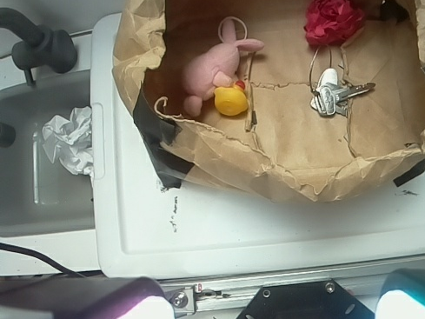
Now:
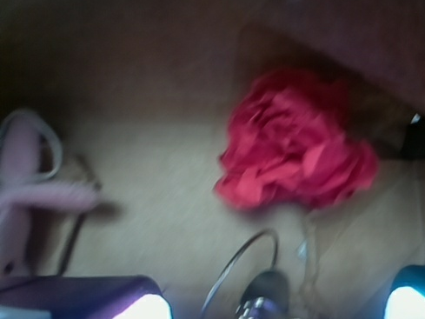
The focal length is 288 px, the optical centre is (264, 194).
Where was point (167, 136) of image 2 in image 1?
[279, 25]
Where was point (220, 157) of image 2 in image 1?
[304, 27]
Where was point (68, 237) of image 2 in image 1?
[248, 67]
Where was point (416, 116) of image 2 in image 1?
[383, 0]
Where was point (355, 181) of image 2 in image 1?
[355, 18]
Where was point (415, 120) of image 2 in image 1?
[383, 2]
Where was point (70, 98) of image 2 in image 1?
[239, 14]
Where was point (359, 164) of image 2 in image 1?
[356, 13]
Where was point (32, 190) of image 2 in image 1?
[243, 41]
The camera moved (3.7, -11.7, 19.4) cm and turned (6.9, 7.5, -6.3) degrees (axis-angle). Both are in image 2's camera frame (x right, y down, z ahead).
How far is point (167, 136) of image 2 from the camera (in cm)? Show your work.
In image 1: (279, 25)
Lens distortion: too large to triangulate
Estimated depth ≈ 12.5 cm
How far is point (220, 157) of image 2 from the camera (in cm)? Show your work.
In image 1: (304, 27)
Lens distortion: too large to triangulate
Estimated depth ≈ 11.3 cm
